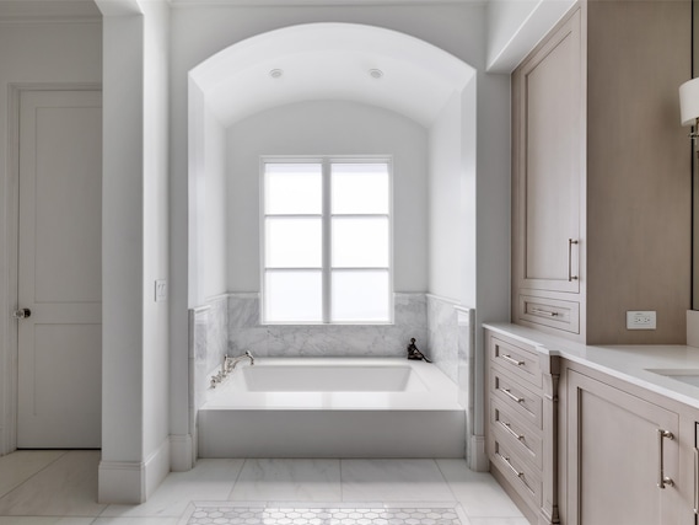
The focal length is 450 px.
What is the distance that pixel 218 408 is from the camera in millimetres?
2728

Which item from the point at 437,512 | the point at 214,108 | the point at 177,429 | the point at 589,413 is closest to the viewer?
the point at 589,413

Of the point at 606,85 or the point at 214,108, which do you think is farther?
the point at 214,108

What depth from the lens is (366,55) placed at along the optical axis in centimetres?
315

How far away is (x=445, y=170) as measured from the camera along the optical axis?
11.5ft

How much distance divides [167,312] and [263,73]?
188cm

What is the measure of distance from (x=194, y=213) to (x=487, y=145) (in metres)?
1.77

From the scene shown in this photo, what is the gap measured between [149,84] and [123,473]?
6.55ft

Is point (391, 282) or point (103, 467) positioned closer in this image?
point (103, 467)

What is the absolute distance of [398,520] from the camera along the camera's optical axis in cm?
211

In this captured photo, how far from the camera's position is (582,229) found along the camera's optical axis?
1.97 metres

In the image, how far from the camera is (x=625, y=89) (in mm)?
1931

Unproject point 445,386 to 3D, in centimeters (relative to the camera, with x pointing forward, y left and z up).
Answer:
(316, -66, -85)

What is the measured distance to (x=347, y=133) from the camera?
4037 millimetres

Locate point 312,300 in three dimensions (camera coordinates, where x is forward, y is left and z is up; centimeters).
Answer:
(412, 34, -35)

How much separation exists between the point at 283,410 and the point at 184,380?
0.61 meters

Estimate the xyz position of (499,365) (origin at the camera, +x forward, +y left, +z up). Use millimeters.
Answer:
(2457, -797, -550)

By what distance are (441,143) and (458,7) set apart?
1084mm

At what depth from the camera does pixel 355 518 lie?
2.12 m

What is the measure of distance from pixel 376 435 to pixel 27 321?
229cm

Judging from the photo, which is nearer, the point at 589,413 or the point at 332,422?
the point at 589,413

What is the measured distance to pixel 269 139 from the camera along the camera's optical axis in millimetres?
4004

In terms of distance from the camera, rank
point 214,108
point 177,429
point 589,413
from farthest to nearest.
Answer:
point 214,108 > point 177,429 > point 589,413
